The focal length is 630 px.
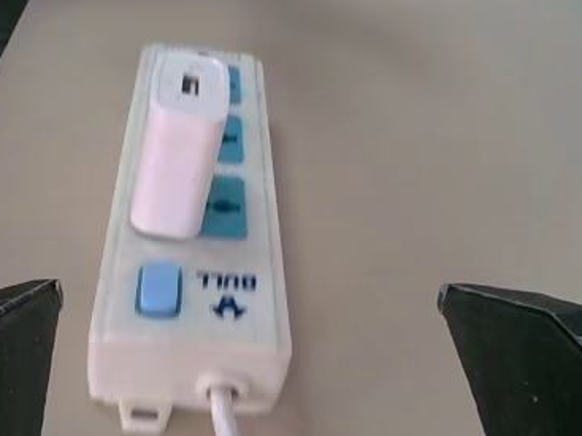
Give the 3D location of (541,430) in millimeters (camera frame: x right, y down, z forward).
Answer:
(30, 26, 80)

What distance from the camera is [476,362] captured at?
0.315 ft

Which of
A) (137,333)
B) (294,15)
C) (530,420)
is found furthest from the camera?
(294,15)

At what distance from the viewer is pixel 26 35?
349 mm

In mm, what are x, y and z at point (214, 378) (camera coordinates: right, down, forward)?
(-22, 46, 177)

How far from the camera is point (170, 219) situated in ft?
0.627

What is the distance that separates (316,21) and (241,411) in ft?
1.057

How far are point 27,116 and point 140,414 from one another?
6.86 inches

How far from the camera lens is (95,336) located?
16.5cm

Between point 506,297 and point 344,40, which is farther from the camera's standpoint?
point 344,40

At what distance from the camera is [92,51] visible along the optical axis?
35.2 cm

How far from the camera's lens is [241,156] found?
0.238m

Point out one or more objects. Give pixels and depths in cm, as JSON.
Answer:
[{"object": "white charger", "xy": [184, 145], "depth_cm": 17.6}, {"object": "switch", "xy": [160, 290], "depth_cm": 17.7}]

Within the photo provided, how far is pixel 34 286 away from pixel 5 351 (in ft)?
0.065

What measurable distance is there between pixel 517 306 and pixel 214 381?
111 mm

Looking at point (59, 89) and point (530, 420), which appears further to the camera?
point (59, 89)

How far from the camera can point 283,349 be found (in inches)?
7.01

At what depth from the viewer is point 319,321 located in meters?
0.242
